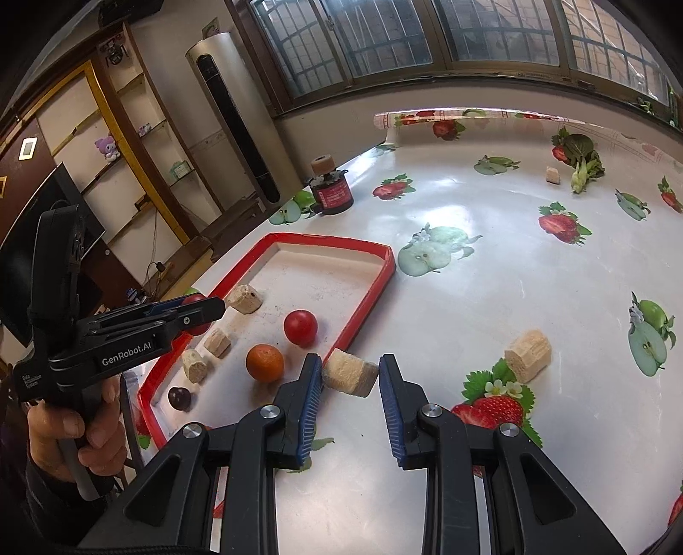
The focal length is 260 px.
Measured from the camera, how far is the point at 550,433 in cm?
12.4

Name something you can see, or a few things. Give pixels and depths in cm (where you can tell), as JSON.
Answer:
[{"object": "dark round fruit", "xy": [179, 398], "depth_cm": 22.4}, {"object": "pale block", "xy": [350, 378], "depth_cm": 11.2}, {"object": "tabletop", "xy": [470, 299], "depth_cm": 22.2}, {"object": "smaller tomato", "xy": [301, 328], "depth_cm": 23.2}, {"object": "leafy green vegetable", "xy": [581, 167]}]

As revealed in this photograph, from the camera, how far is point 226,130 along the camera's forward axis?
149.2cm

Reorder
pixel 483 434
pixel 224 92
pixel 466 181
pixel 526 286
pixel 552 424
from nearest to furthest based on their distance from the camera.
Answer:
pixel 483 434 < pixel 552 424 < pixel 526 286 < pixel 466 181 < pixel 224 92

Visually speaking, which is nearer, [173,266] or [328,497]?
[328,497]

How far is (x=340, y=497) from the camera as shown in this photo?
14.6 cm

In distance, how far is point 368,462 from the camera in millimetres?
159

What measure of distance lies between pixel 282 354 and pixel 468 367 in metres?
0.171

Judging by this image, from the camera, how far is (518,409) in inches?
5.76

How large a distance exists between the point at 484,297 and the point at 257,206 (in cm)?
154.6

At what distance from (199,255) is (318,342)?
67.21 inches

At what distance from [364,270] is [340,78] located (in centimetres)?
182.2

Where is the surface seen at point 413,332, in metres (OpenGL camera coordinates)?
(0.056, -0.033, -0.221)

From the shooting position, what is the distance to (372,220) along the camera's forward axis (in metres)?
0.359

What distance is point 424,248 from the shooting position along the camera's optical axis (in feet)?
0.944

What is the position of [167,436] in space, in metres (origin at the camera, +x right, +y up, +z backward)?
(-0.201, -0.158, -0.209)

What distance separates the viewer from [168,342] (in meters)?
0.128

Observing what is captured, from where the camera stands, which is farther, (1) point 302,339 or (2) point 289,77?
(2) point 289,77
